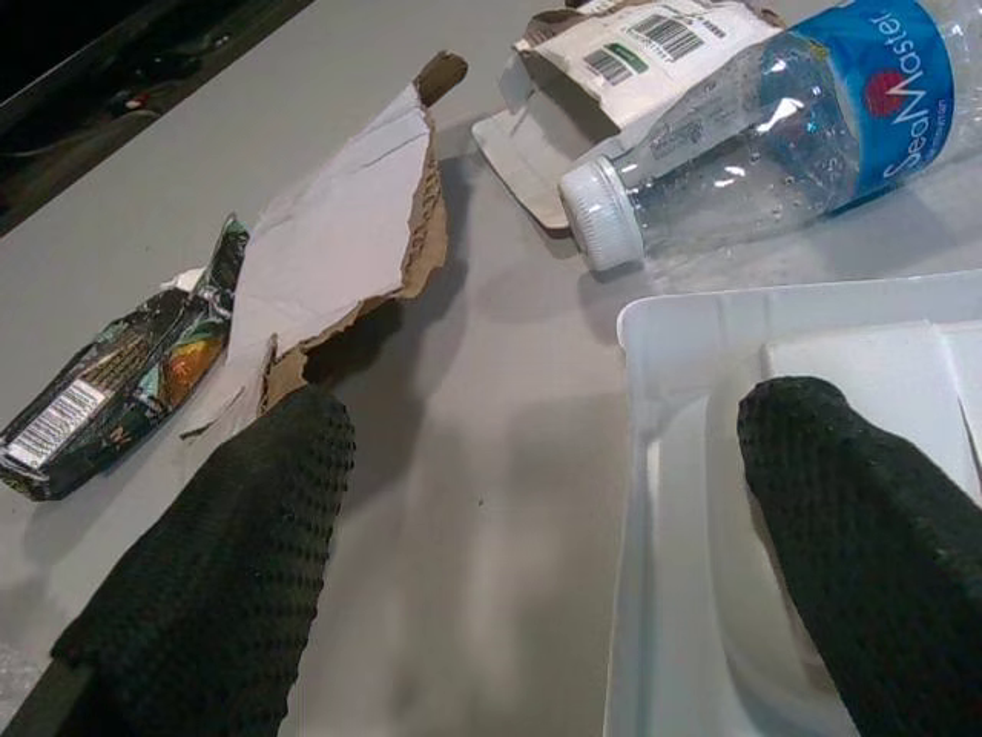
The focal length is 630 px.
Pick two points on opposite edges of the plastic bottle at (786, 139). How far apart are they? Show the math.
Actual span ≈ 4.8 cm
Edge pixels: (746, 49), (820, 213)
Span in pixels = √((820 - 746)² + (213 - 49)²) = 180 px
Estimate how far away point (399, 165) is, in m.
0.21
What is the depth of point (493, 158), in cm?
25.9
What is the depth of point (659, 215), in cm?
17.7
